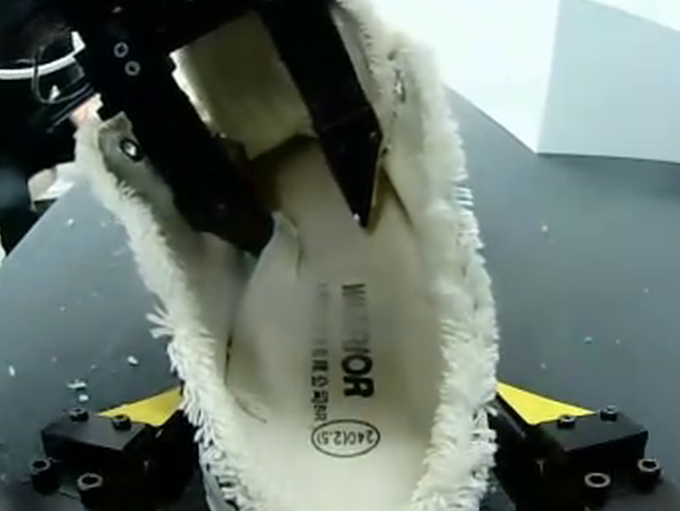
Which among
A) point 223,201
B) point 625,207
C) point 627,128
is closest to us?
point 223,201

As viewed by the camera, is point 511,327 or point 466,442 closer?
point 466,442

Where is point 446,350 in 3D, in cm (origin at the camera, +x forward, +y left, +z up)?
(9.0, -2.4, -2.1)

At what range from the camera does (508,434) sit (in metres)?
0.084

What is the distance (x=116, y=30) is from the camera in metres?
0.098

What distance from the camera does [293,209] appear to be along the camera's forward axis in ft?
0.511

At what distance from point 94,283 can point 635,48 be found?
1.429ft

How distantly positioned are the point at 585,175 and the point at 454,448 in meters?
0.289

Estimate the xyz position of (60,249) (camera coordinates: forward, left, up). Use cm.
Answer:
(20.4, 16.1, 0.2)

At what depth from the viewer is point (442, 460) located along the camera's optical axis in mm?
80

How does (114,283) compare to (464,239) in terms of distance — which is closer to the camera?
(464,239)

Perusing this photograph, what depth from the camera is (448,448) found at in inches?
3.19

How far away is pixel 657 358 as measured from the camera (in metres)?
0.140

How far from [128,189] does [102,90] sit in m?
0.033

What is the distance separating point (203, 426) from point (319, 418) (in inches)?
1.36

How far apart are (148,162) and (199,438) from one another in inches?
3.46

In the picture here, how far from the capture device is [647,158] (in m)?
0.335

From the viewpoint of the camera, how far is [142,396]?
13.0 cm

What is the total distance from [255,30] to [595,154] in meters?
0.332

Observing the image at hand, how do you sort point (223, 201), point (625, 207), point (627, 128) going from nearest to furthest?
point (223, 201) < point (625, 207) < point (627, 128)

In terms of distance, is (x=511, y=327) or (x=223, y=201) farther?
(x=511, y=327)

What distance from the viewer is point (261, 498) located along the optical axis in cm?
7.6

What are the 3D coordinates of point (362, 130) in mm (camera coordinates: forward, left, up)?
(133, -7, 41)
